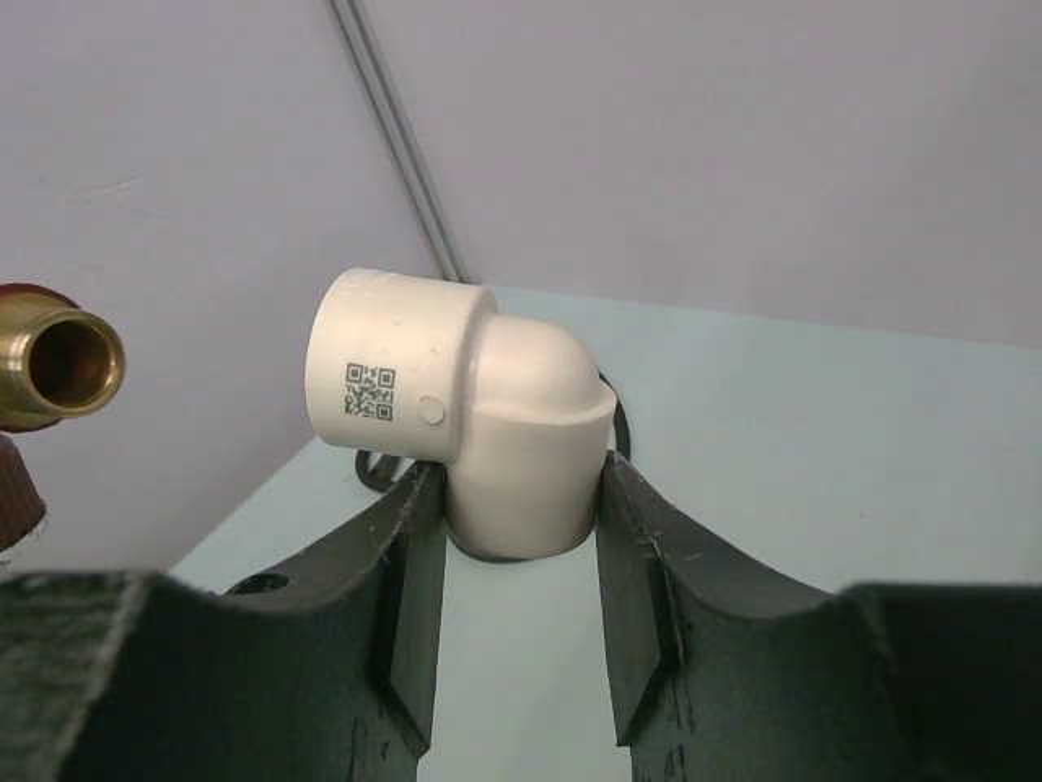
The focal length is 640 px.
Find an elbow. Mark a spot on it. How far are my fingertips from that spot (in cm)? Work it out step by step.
Where the fingertips would meet: at (522, 467), depth ≈ 14.9 cm
Elbow: at (464, 408), depth ≈ 11.9 cm
Ahead = object depth − fingertip depth = 11.9 − 14.9 = -3.0 cm
Right of the fingertips ≈ -1.1 cm
Down from the fingertips ≈ -1.4 cm
Distance = √(ahead² + right² + down²) = √((-3.0)² + (-1.1)² + (-1.4)²) = 3.5 cm
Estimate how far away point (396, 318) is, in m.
0.117
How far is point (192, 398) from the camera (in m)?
0.702
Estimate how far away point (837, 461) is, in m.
0.524
